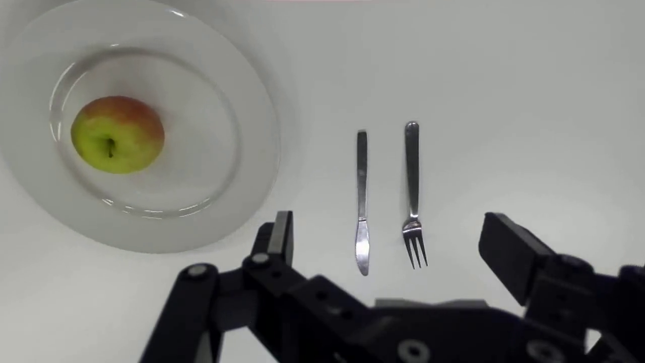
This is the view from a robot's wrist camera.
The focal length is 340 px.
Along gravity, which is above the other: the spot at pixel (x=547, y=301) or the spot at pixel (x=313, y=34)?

the spot at pixel (x=547, y=301)

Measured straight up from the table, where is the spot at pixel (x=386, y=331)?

30.3 cm

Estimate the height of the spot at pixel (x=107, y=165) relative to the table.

6.9 cm

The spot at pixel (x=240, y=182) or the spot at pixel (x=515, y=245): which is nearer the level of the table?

the spot at pixel (x=240, y=182)

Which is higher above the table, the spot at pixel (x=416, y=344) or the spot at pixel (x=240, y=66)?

the spot at pixel (x=416, y=344)

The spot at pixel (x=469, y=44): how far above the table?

0.0 cm

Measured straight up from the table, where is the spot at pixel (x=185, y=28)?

1.8 cm

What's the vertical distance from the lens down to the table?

35.4 cm

